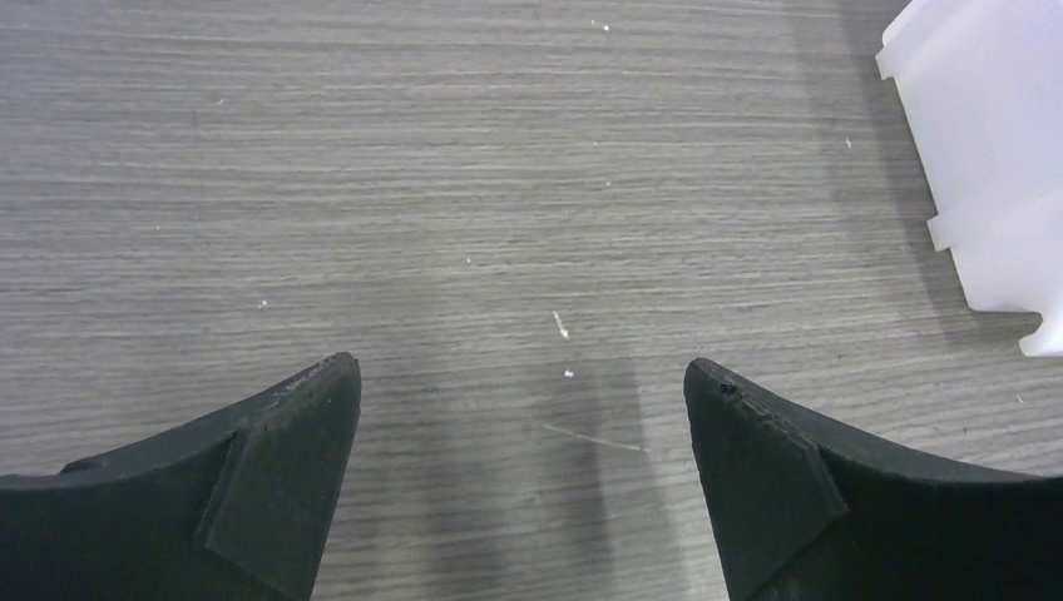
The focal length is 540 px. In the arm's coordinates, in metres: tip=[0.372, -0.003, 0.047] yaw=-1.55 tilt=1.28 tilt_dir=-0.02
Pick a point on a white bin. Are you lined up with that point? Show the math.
White bin: at (972, 50)
Spot straight below the gripper: (511, 397)
Error right in the picture: about 0.174 m
Error up in the picture: about 0.130 m
Picture right, in the arm's axes = (cos(yaw), sin(yaw)) = (cos(-1.55), sin(-1.55)) = (0.021, -1.000)
Picture up, in the arm's axes = (-sin(yaw), cos(yaw)) = (1.000, 0.021)
Move = error right * picture right + error up * picture up = 0.174 * (0.021, -1.000) + 0.130 * (1.000, 0.021) = (0.134, -0.171) m
New position = tip + move = (0.372, -0.003) + (0.134, -0.171) = (0.506, -0.174) m
Distance to move = sqrt(0.134^2 + (-0.171)^2) = 0.217 m
Lined up (within 0.02 m)? 0.217 >= 0.02, so no
